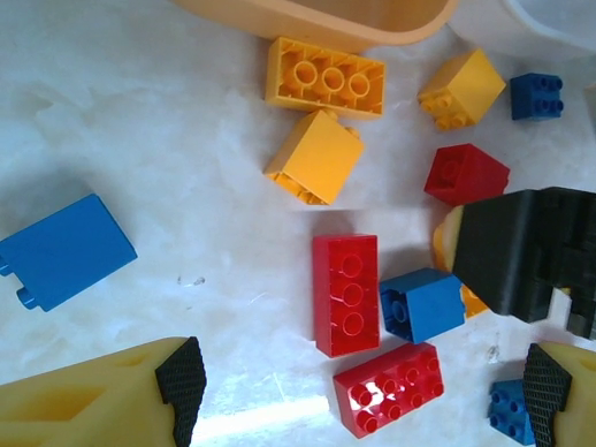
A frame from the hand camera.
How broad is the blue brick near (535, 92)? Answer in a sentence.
The blue brick near (535, 92) has a width of 3.6 cm.
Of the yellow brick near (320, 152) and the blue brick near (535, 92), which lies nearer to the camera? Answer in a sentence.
Between the yellow brick near (320, 152) and the blue brick near (535, 92), the lens is nearest to the yellow brick.
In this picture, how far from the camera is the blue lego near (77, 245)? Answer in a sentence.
The camera sees the blue lego near (77, 245) at a depth of 17.8 cm.
